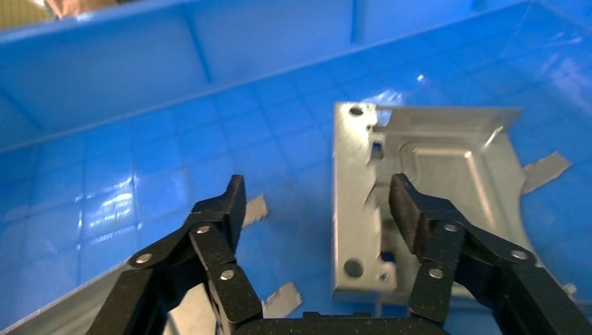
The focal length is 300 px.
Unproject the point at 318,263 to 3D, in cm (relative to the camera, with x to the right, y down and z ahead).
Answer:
(1.5, 6.3, 20.7)

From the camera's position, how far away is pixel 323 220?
0.23m

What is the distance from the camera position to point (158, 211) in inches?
9.44

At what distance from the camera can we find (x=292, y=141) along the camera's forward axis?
10.73 inches

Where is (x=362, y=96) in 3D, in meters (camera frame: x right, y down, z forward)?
(0.065, -0.074, 0.301)

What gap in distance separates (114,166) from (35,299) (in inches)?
4.48

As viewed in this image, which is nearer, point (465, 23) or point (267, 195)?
point (267, 195)

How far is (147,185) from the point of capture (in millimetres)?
256

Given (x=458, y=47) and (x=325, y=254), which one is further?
(x=458, y=47)

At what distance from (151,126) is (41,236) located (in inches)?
5.01

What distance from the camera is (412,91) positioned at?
0.982 feet

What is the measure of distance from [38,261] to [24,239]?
0.091 ft

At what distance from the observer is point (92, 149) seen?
28.6 cm

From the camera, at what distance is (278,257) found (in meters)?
0.21

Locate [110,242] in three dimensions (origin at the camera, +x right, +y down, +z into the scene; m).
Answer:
(-0.140, 0.054, 0.226)

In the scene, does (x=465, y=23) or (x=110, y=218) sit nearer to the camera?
(x=110, y=218)

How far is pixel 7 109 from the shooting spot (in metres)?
0.26

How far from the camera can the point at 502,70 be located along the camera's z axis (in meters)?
0.31

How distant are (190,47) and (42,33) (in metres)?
0.11

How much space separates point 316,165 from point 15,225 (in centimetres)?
24.9

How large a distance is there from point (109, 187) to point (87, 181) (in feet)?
0.08
